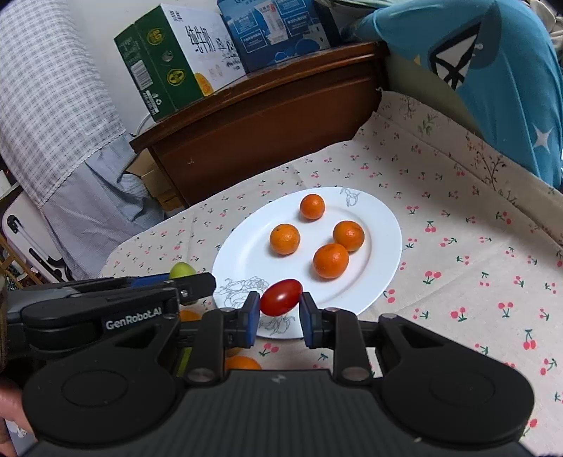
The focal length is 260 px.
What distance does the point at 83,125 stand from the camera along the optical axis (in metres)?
0.499

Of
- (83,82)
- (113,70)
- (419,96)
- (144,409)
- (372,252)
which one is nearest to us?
(144,409)

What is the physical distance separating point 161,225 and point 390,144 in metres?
0.418

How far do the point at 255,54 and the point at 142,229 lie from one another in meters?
0.556

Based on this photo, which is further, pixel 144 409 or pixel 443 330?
pixel 443 330

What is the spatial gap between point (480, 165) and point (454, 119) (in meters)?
0.062

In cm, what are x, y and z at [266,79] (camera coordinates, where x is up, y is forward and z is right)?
(24.7, 36.0, -1.9)

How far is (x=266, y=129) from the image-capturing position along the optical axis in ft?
1.414

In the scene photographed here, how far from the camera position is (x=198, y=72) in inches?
14.39

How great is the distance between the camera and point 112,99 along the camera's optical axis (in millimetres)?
675

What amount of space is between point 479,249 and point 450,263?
0.035 metres

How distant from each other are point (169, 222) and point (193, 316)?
0.864 ft

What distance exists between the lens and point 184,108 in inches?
15.15

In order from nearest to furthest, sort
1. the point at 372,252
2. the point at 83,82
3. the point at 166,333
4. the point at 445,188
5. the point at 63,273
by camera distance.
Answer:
the point at 166,333
the point at 372,252
the point at 445,188
the point at 83,82
the point at 63,273

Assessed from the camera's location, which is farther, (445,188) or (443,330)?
(445,188)

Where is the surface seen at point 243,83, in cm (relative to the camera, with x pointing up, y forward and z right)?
(24.2, 36.3, -5.5)

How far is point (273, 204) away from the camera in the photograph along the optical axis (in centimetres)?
34.5

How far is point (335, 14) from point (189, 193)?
0.567m

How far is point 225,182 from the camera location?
0.501m

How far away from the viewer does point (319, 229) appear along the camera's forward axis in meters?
0.292

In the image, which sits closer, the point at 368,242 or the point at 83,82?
the point at 368,242

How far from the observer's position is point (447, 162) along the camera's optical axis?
0.253 meters

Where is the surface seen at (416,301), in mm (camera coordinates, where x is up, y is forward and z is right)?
(-52, 187, 112)
